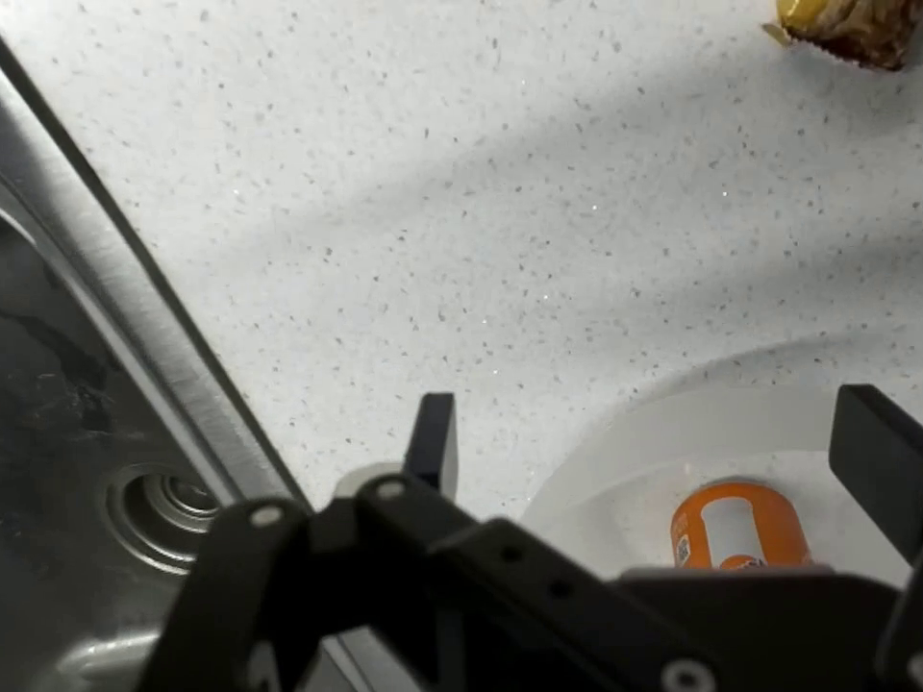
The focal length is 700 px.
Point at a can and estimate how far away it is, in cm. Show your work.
Location: (735, 530)
Opposite edges: (671, 527), (799, 520)
Size in pixels = sqrt((799 - 671)**2 + (527 - 520)**2) = 128 px
True size ~ 5.4 cm
Distance from the camera = focal length * true size / size in pixels = 700 * 5.4 / 128 = 29.5 cm
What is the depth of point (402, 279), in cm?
28.6
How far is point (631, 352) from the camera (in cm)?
29.2
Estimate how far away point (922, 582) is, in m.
0.08
